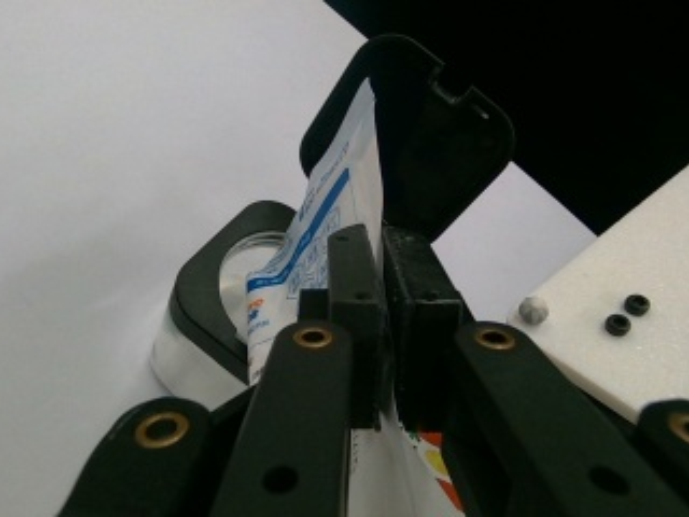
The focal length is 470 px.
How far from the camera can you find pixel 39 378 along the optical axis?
200mm

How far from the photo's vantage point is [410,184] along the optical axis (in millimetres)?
198

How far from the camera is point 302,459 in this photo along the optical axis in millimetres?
52

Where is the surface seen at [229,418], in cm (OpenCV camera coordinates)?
(-1.7, 2.4, 6.9)

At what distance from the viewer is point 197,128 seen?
322mm

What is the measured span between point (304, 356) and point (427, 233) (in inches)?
5.65

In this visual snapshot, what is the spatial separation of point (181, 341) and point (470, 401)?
0.453 feet

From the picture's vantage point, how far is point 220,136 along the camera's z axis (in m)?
0.33

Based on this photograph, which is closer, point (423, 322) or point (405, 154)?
point (423, 322)

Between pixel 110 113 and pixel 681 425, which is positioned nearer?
pixel 681 425

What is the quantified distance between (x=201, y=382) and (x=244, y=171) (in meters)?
0.17

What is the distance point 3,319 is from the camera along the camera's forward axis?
206 mm

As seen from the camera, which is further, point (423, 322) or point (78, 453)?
point (78, 453)

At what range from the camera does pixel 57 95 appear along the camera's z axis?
11.15 inches

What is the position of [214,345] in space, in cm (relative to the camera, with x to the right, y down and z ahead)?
(-4.6, 3.1, 16.4)

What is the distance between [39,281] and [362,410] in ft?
0.68

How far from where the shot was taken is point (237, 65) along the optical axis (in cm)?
37.9

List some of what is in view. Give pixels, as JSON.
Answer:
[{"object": "clear jar", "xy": [227, 291]}]
